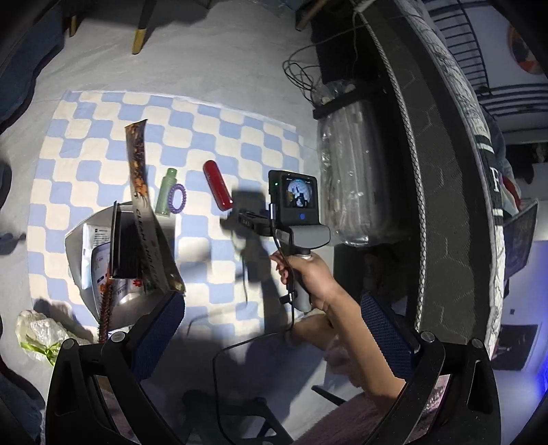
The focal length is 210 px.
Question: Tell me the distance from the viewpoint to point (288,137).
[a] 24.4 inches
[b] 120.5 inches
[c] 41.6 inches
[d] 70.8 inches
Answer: a

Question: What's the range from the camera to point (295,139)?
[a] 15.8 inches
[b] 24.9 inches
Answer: b

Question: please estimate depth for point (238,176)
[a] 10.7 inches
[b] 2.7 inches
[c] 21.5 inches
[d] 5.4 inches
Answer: c

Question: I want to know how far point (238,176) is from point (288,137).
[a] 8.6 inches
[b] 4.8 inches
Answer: a

